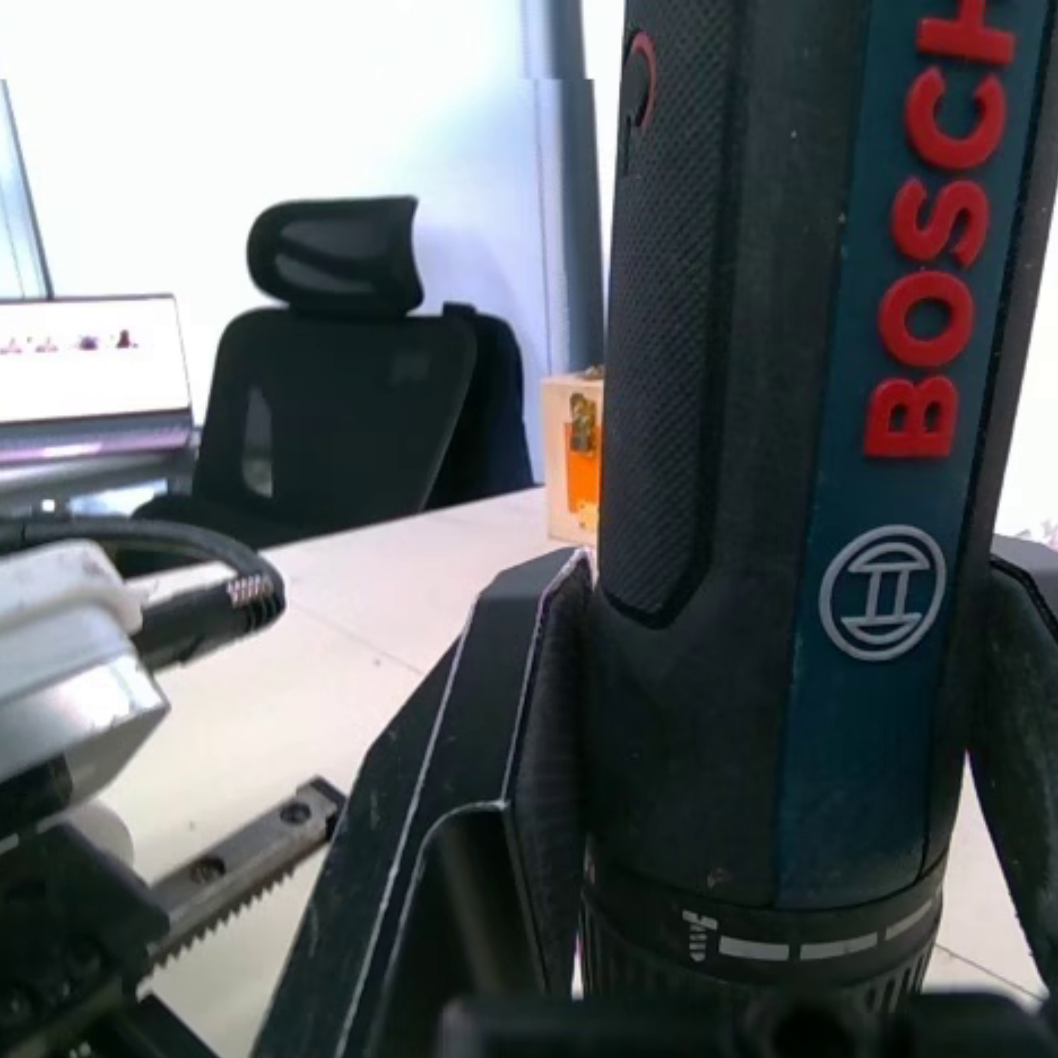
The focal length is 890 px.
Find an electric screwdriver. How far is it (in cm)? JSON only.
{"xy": [837, 163], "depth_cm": 5.9}
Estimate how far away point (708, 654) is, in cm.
7.1
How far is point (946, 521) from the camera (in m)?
0.07
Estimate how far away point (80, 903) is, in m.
0.14
